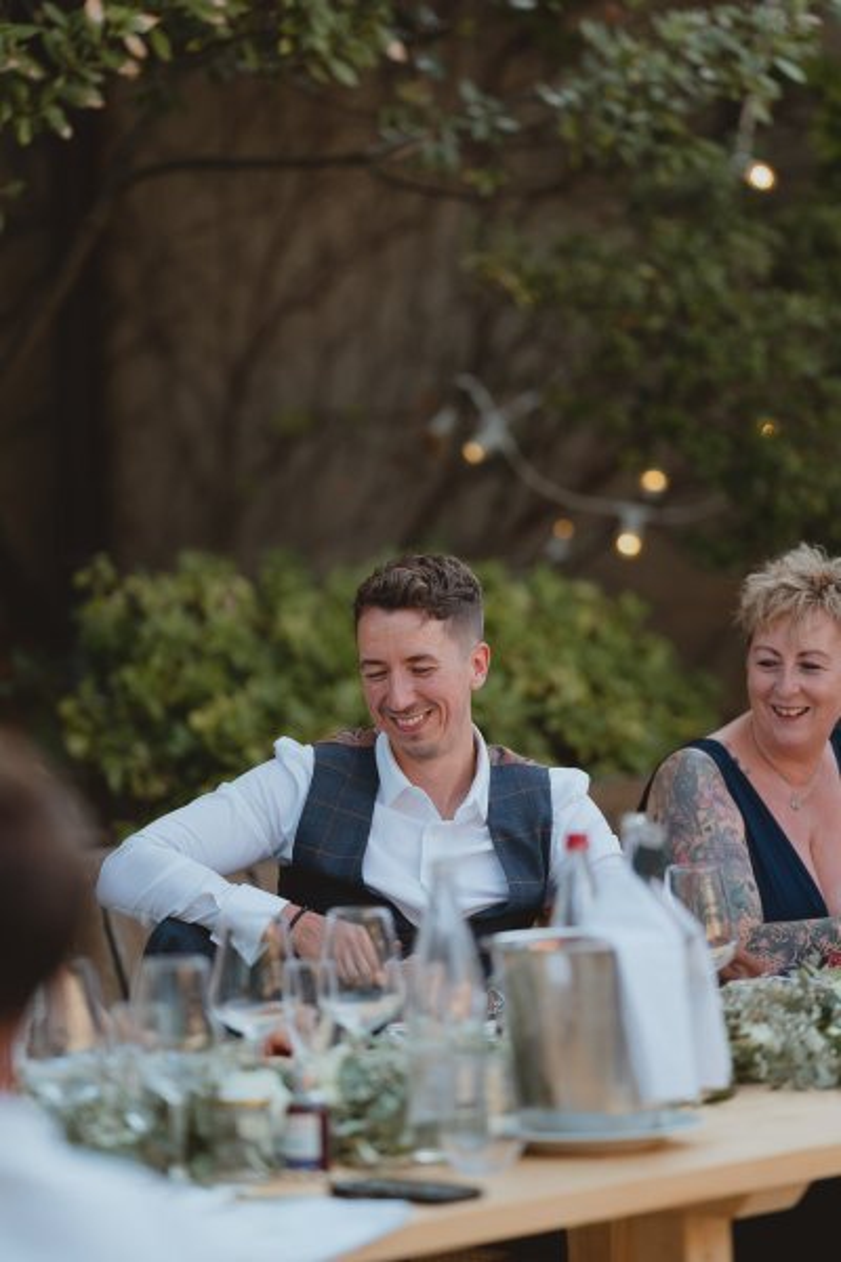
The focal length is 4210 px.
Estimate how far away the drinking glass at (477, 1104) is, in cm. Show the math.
Endpoints: (464, 1036), (487, 1175)
Real size ≈ 14.7 cm
Size in pixels = √((487 - 464)² + (1175 - 1036)²) = 141 px
Distance from the camera = focal length · real size / size in pixels = 4210 · 14.7 / 141 = 438.9 cm
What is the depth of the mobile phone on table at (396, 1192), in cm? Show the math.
Endpoints: (329, 1186), (482, 1195)
Real size ≈ 15.5 cm
Size in pixels = √((482 - 329)² + (1195 - 1186)²) = 153 px
Distance from the camera = focal length · real size / size in pixels = 4210 · 15.5 / 153 = 426.5 cm
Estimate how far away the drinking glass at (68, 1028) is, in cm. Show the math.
Endpoints: (79, 957), (57, 1118)
Real size ≈ 17.1 cm
Size in pixels = √((79 - 57)² + (1118 - 957)²) = 162 px
Distance from the camera = focal length · real size / size in pixels = 4210 · 17.1 / 162 = 444.4 cm
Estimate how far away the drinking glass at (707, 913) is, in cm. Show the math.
Endpoints: (671, 865), (729, 965)
Real size ≈ 14.8 cm
Size in pixels = √((729 - 671)² + (965 - 865)²) = 116 px
Distance from the camera = focal length · real size / size in pixels = 4210 · 14.8 / 116 = 537.1 cm
